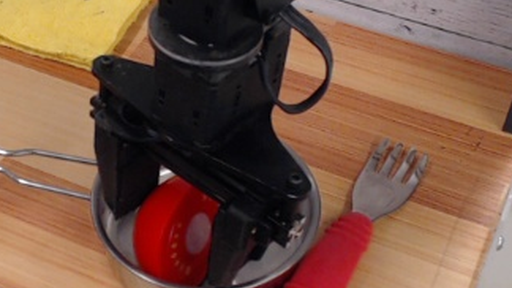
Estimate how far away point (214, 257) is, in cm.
36.9
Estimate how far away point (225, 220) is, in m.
0.352
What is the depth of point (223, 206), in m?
0.353
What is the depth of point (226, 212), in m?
0.349
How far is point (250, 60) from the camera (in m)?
0.338
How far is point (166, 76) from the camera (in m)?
0.339
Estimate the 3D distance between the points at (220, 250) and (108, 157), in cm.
6.0
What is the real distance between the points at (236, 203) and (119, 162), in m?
0.058
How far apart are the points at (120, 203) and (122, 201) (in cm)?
0.1
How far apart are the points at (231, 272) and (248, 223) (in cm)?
3.2
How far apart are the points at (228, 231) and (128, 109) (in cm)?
6.4
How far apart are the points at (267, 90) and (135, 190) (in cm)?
8.0
